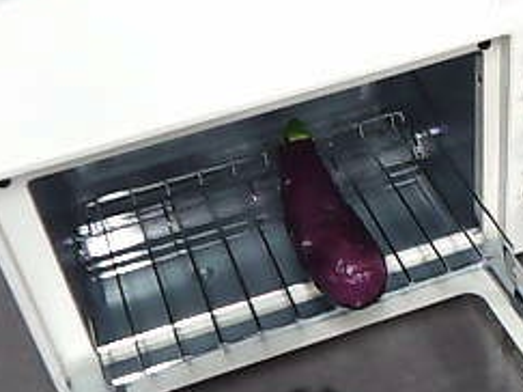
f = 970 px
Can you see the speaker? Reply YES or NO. NO.
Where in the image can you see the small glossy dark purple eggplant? [332, 227]
